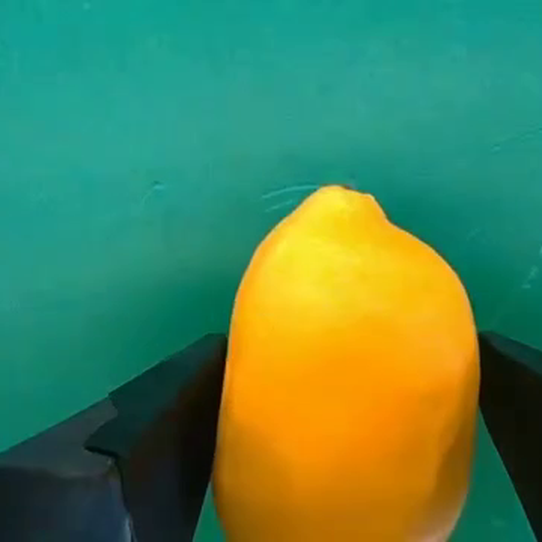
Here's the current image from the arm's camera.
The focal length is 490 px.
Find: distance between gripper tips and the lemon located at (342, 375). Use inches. About 1.2 in
